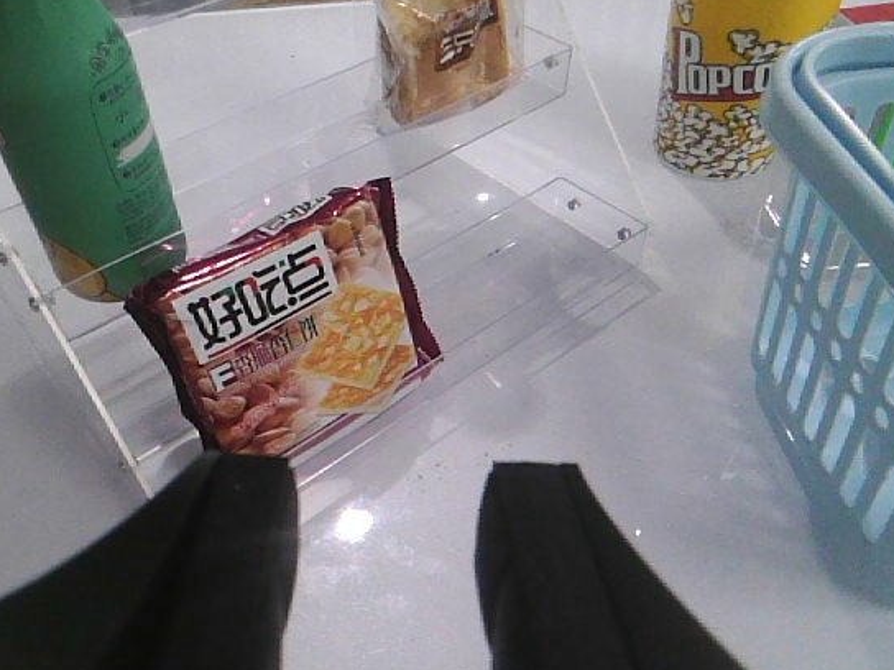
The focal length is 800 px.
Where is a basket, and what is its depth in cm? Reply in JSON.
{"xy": [835, 345], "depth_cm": 37.1}
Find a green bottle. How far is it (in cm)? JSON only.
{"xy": [56, 87], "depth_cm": 31.9}
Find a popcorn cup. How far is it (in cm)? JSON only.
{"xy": [737, 18], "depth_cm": 51.3}
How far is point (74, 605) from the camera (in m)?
0.07
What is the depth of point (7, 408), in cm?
48.7
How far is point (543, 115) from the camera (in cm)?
68.6
